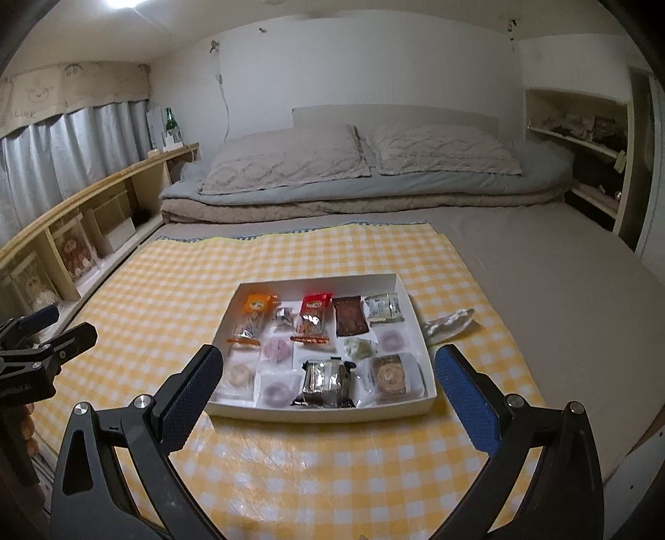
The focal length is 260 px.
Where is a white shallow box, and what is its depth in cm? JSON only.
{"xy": [325, 411], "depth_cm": 25.7}
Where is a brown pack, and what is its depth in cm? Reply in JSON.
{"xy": [349, 315], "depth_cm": 43.3}
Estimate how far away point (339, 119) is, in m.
1.127
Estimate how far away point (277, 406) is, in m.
0.308
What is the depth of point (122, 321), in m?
0.447
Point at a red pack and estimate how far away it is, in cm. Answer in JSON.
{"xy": [313, 315], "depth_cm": 41.7}
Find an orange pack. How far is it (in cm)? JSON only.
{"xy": [253, 312], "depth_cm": 43.9}
